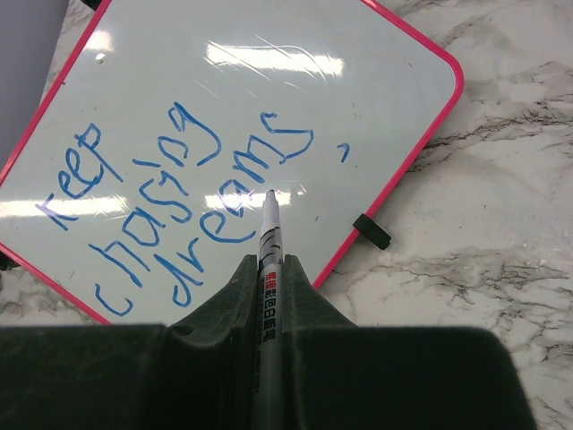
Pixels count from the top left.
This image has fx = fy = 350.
<question>The surface at (104, 252) or the slim white-and-grey marker at (269, 227), which one's closer?</question>
<answer>the slim white-and-grey marker at (269, 227)</answer>
<question>Please give distance of the surface at (538, 181) from the slim white-and-grey marker at (269, 227).</question>
<answer>22.1 cm</answer>
<question>Camera distance of the flat white whiteboard at (295, 99)?</question>
<answer>28.0 cm</answer>
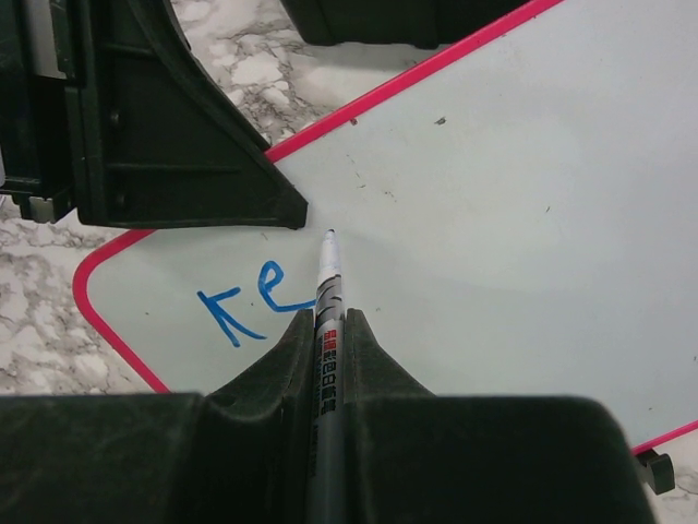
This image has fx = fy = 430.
<question>The white marker at (326, 295) or the surface at (2, 311), which one's closer?</question>
<answer>the white marker at (326, 295)</answer>
<question>Please give distance of the white marker at (326, 295) from the surface at (261, 162).</question>
<answer>6.3 cm</answer>
<question>Camera distance of the surface at (419, 47)?</question>
<answer>40.8 cm</answer>
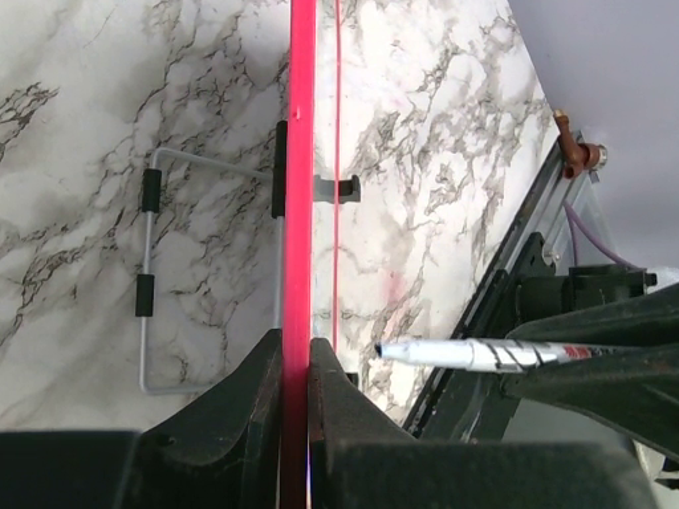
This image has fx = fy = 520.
<question>The marker at (484, 351) or the surface at (15, 17), which one's closer?</question>
<answer>the marker at (484, 351)</answer>
<question>Please give distance of the marker at (484, 351) from the surface at (431, 411).</question>
<answer>36.6 cm</answer>
<question>Camera distance of the surface at (194, 395)?</question>
<answer>32.9 cm</answer>
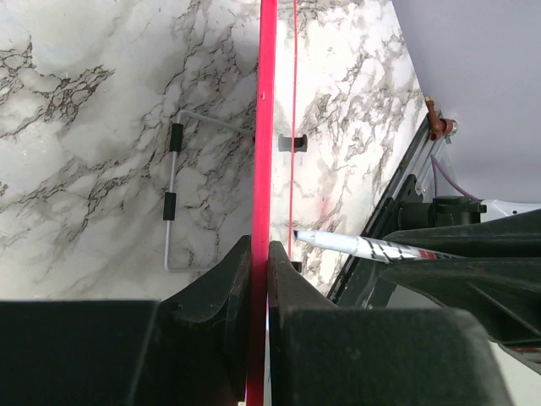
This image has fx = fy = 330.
<question>The surface at (299, 194) or the surface at (133, 68), which one's closer?</question>
<answer>the surface at (133, 68)</answer>
<question>Please give distance of the surface at (261, 124) from the surface at (61, 86).</question>
<answer>21.6 cm</answer>
<question>Camera distance of the surface at (61, 86)?</question>
<answer>25.1 cm</answer>
